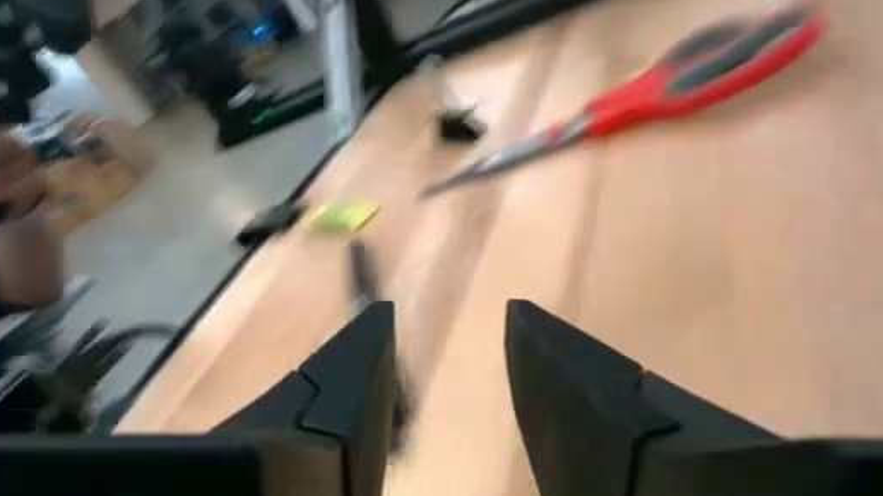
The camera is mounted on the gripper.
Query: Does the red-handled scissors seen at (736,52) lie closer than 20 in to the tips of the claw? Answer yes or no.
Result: Yes
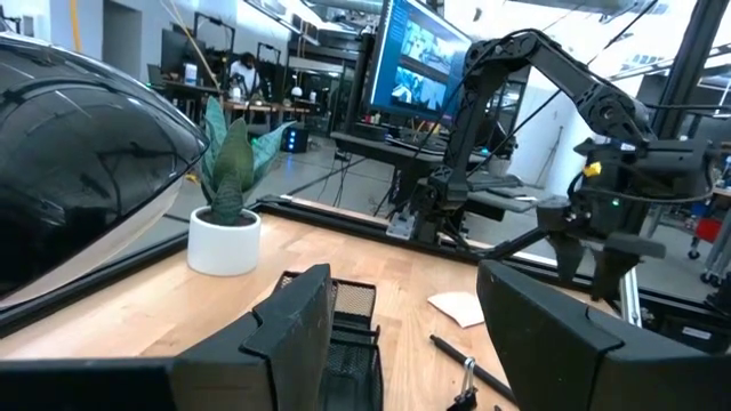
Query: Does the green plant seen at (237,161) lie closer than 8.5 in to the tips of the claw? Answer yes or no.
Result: No
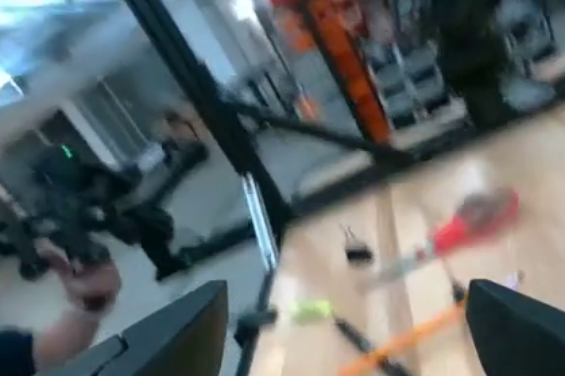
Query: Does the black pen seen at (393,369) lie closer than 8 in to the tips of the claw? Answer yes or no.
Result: No
